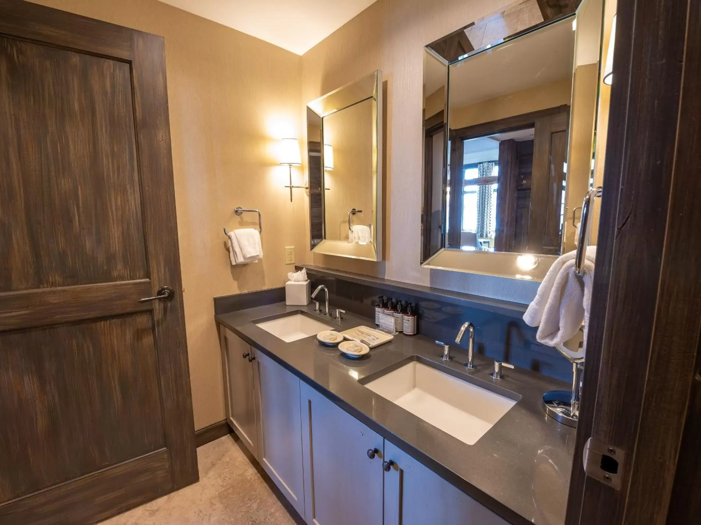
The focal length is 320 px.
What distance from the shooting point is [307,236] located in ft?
7.08

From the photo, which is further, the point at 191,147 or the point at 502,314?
the point at 191,147

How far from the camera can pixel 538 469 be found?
71 centimetres

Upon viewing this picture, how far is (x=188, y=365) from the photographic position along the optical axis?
1.62m

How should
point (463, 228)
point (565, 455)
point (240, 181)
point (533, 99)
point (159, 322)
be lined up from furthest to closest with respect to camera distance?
point (240, 181) → point (159, 322) → point (463, 228) → point (533, 99) → point (565, 455)

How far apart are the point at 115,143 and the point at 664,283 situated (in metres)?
1.77

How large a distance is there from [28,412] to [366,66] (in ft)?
7.12

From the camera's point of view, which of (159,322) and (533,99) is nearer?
(533,99)

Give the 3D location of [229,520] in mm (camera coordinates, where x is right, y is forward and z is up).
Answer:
(-556, 1485, -1195)

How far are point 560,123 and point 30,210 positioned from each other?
6.40 feet

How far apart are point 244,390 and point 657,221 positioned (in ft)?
6.00

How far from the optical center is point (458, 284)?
1.34m

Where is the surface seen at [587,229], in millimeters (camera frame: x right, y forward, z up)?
(564, 727, 79)

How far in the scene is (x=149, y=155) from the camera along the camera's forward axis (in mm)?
1429

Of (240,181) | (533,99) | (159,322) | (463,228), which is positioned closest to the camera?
(533,99)

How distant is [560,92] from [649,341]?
3.25 ft

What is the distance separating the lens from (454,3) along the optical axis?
1.23 m

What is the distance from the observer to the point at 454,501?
724mm

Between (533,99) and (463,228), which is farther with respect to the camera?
(463,228)

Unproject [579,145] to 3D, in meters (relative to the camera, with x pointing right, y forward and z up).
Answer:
(0.71, 0.95, 0.36)

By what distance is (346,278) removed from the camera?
1.79 m

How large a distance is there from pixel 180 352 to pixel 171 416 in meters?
0.32

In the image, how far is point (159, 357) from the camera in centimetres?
155
